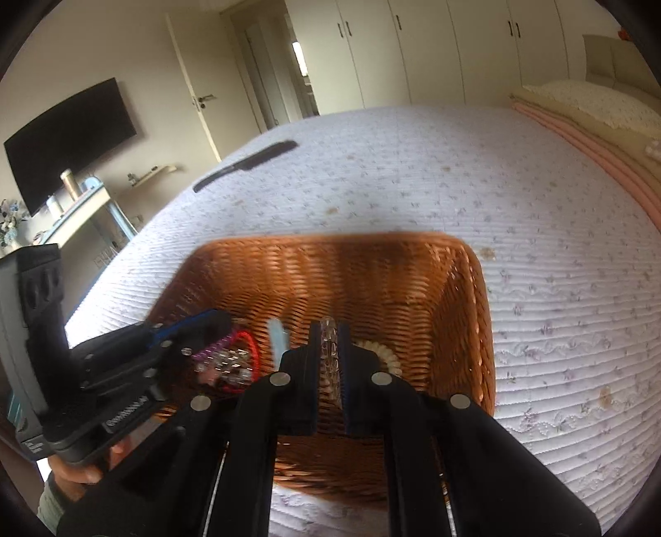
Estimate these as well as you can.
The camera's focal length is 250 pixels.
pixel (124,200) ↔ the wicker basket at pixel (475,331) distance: 1.99 meters
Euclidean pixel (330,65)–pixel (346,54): 0.15 meters
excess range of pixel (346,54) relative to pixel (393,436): 1.29 meters
